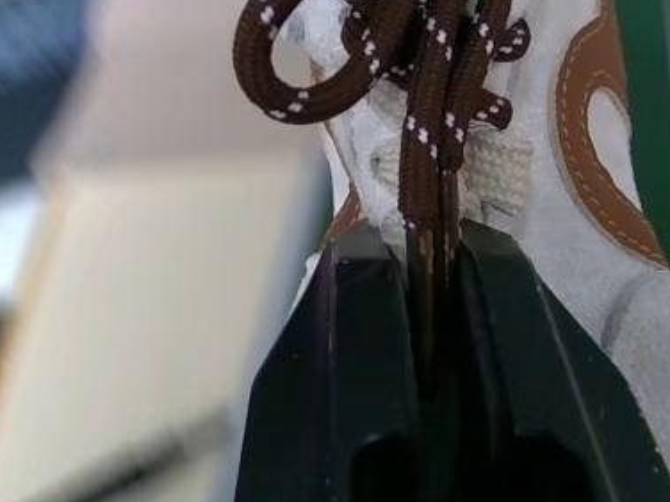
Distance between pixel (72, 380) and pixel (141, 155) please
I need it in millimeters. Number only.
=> 98
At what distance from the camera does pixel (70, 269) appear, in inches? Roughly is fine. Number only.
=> 10
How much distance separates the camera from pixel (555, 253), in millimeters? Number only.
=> 96
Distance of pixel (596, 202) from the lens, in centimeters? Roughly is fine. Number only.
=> 10
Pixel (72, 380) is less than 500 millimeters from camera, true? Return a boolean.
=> true
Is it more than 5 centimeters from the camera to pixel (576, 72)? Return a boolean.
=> true
